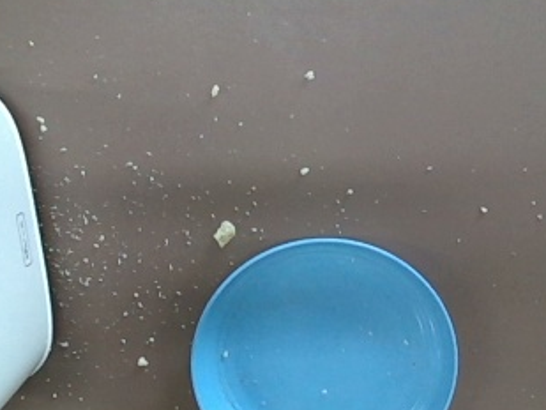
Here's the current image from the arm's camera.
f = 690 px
(1) From point [407, 15], how far is point [449, 200] (centimetres)? No need to be exact.
Solution: 14 cm.
(2) Work out how far point [518, 87] is from point [423, 265]. Use centimetres. No need to be exact.
Solution: 15 cm.
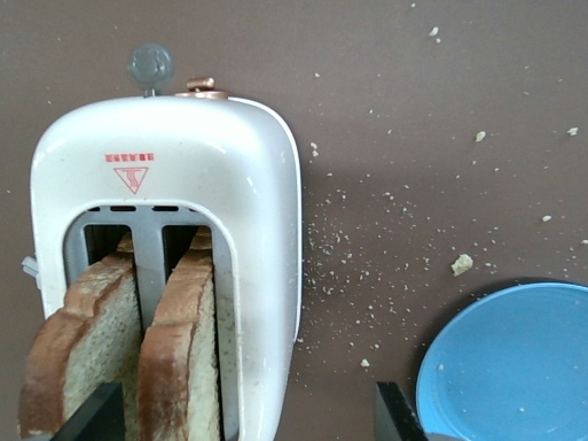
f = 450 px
(3) From point [371, 12], how far is point [463, 396] (centimetres)? No need to be exact.
Solution: 33 cm.
(4) Work out how far point [65, 178] is from point [542, 123]. Use centimetres. No need to be exact.
Solution: 34 cm.
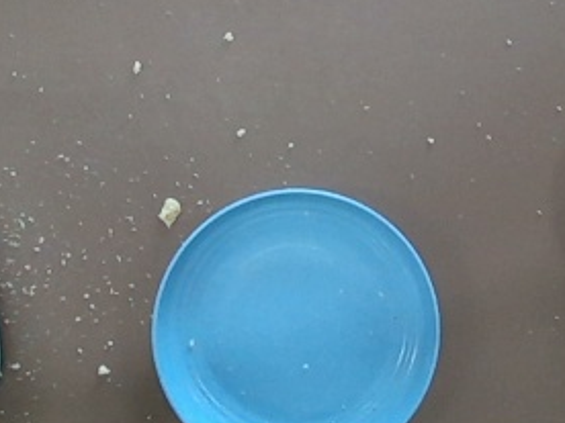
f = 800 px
(5) From point [512, 225], how far is point [324, 244] (centimetres)? No need to be exact.
Solution: 14 cm.
(6) Work out how far point [166, 121] is from point [371, 43]. Use centimetres. No need to be exact.
Solution: 16 cm.
